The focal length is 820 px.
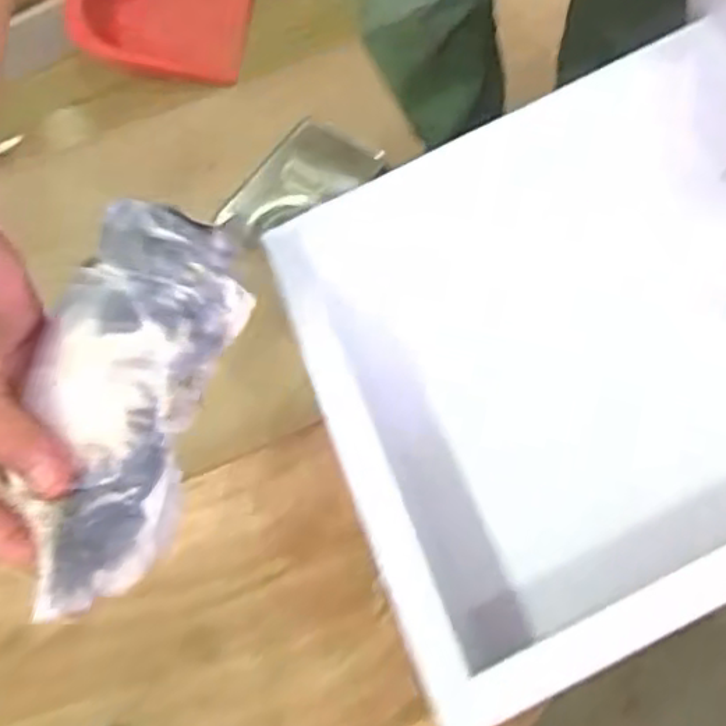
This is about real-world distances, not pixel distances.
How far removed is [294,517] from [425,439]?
107 millimetres

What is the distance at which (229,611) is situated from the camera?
55.7cm

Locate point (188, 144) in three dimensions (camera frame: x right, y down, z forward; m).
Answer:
(-0.244, -0.322, 1.186)

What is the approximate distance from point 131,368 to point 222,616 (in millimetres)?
219

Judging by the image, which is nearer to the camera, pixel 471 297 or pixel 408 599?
pixel 408 599

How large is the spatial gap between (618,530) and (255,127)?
879 mm

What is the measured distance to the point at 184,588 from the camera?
1.862 ft

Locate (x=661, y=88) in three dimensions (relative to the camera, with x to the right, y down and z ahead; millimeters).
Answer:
(208, -191, 523)

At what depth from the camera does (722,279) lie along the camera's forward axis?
52.4 centimetres

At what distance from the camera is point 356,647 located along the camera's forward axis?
21.09 inches

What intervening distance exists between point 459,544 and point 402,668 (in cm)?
8.2

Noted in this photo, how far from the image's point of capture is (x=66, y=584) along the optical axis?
0.392 meters

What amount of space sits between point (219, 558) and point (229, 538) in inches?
0.50

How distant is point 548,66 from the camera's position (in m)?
1.287

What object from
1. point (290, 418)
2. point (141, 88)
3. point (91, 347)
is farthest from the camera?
point (141, 88)

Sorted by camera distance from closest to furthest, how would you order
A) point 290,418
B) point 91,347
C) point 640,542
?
point 91,347
point 640,542
point 290,418

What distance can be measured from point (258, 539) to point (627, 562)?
23.5cm

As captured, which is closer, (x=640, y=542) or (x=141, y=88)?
(x=640, y=542)

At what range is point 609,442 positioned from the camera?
52.0 centimetres

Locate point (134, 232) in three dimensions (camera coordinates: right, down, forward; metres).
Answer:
(-0.108, -0.067, 0.412)

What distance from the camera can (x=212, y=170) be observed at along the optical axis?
1.170 meters

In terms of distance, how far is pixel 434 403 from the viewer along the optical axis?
1.743 ft
